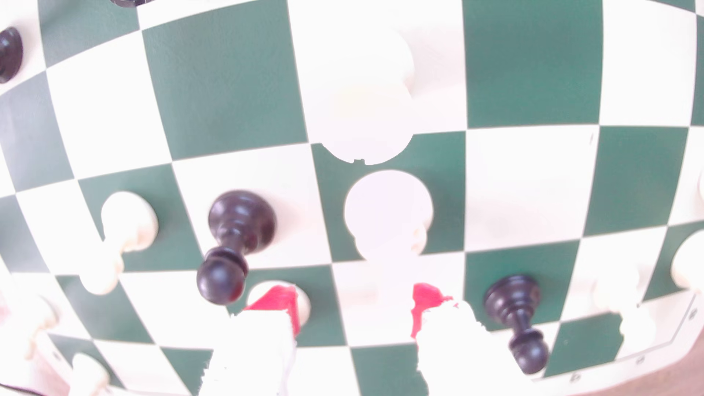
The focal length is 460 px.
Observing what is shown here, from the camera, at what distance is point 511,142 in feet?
0.341

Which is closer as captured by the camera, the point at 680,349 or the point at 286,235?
the point at 286,235

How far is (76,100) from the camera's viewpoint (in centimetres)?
9.4

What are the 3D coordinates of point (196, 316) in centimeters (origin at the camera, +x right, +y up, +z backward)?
(-5.7, -3.6, -13.6)

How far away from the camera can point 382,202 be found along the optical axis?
4.30 inches

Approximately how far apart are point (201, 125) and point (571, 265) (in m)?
0.112

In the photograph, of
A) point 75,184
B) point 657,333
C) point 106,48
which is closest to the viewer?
point 106,48

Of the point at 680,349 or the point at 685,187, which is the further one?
the point at 680,349

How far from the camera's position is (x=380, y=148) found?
71mm

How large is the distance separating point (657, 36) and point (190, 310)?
0.163 meters

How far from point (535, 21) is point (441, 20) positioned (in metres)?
0.022

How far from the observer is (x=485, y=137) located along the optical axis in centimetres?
10.3

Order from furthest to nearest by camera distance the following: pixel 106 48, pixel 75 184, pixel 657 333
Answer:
pixel 657 333 → pixel 75 184 → pixel 106 48

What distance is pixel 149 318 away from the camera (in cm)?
13.7

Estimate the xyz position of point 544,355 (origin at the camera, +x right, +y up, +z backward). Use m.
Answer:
(0.047, -0.040, -0.108)

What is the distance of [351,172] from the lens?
0.108 metres

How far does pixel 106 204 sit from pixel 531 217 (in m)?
0.118

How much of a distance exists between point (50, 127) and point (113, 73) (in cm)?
3.2

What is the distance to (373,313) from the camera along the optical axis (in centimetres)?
13.4

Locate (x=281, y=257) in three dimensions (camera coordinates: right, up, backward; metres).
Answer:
(-0.024, -0.014, -0.122)

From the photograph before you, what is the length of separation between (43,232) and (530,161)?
15.6 centimetres

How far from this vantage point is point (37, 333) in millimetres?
128
